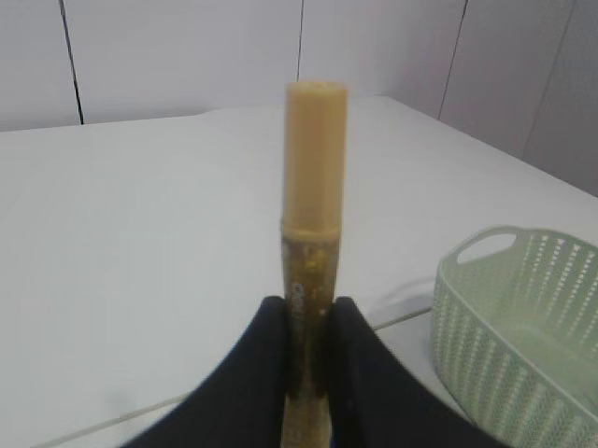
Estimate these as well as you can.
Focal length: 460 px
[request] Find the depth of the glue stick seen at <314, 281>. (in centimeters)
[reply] 10 cm
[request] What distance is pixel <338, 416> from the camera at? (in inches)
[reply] 4 in
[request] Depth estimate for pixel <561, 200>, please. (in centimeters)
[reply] 64 cm
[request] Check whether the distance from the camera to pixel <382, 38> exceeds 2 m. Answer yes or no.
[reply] no
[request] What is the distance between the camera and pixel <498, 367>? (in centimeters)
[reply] 28 cm
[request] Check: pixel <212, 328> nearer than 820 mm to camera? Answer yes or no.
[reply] yes
